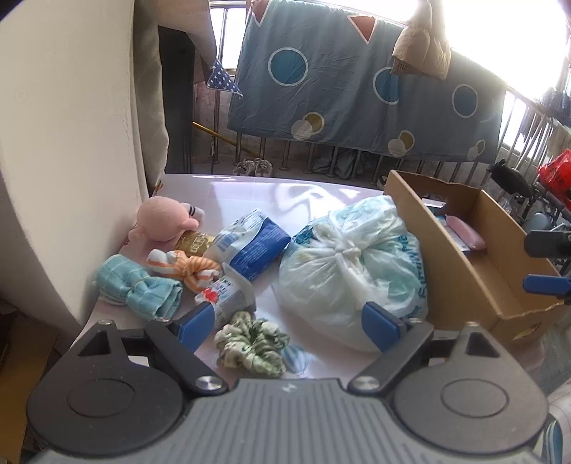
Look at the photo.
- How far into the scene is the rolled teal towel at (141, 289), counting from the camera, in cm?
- 31.1 cm
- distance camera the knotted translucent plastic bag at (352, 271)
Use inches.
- 12.6 in
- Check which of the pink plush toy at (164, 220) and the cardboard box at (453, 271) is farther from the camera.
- the pink plush toy
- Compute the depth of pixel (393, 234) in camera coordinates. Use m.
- 0.373 m
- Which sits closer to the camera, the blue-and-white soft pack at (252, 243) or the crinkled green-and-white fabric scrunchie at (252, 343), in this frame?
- the crinkled green-and-white fabric scrunchie
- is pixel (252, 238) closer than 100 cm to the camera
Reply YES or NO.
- YES
